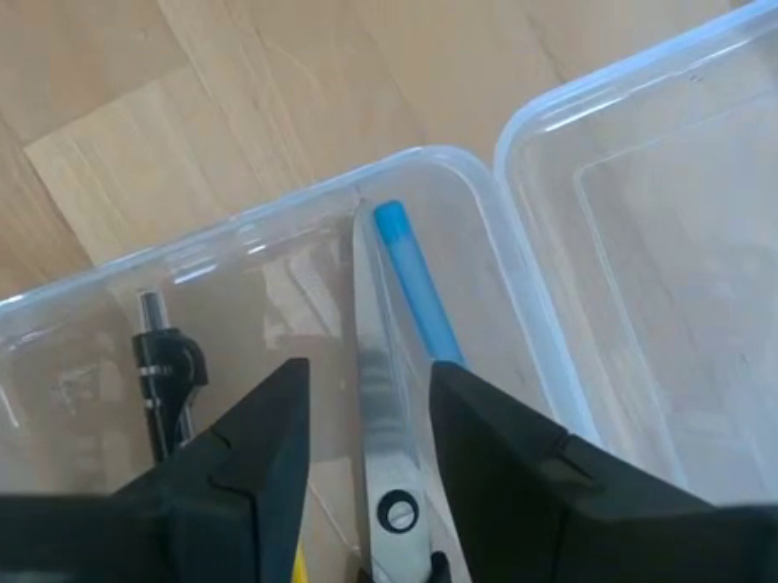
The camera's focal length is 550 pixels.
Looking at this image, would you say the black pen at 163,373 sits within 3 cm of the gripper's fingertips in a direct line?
No
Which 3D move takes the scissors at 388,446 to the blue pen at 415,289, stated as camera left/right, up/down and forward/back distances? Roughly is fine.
1 cm right, 4 cm up, 0 cm forward
